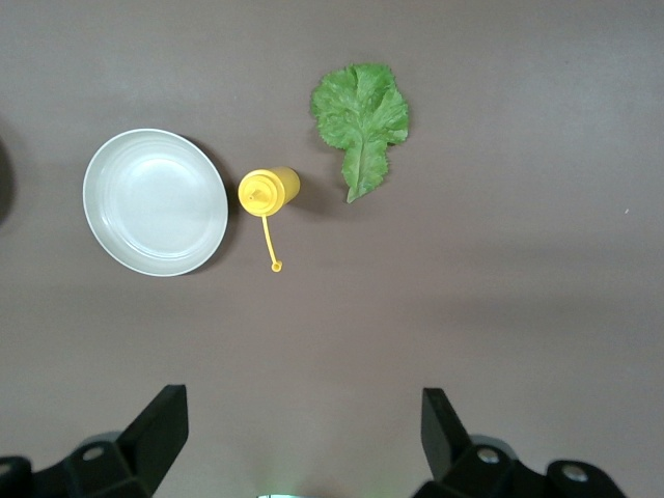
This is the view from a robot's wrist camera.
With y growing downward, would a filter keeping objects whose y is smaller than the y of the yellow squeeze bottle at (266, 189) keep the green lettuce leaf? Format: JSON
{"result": "yes"}

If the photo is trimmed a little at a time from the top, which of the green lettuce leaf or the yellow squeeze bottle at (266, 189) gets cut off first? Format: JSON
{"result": "the green lettuce leaf"}

